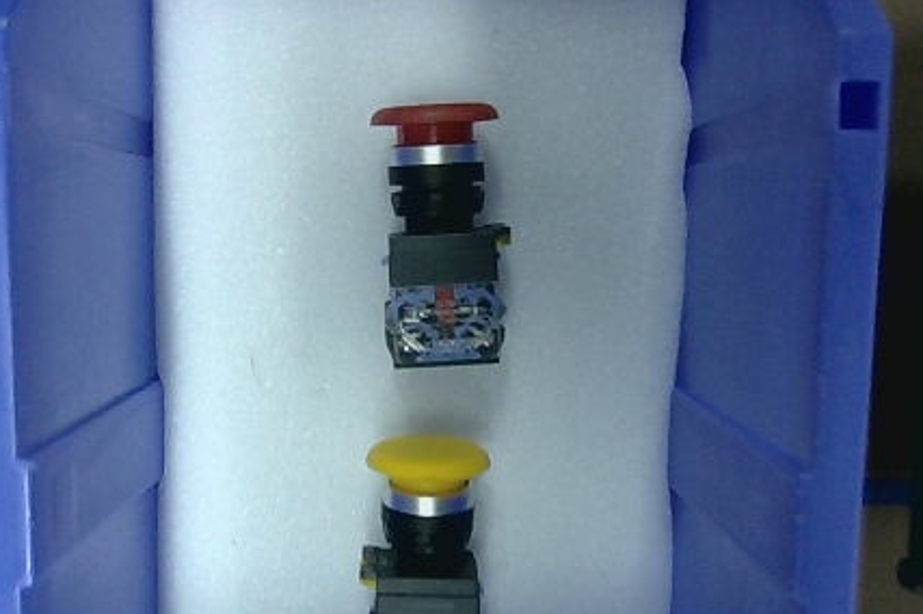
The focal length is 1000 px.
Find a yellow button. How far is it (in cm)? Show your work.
Pixel: (424, 465)
Edge pixels: (368, 465), (489, 465)
Size in pixels = 489 - 368 = 121 px
Physical size ≈ 3.8 cm
Depth = focal length × physical size / size in pixels = 1000 × 3.8 / 121 = 31.4 cm
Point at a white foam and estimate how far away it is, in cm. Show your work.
Pixel: (279, 50)
Edge pixels: (161, 343), (675, 343)
Size in pixels = 675 - 161 = 514 px
Physical size ≈ 16.8 cm
Depth = focal length × physical size / size in pixels = 1000 × 16.8 / 514 = 32.7 cm
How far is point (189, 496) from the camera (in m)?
0.33
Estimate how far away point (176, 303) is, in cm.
32.7
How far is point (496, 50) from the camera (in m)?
0.32
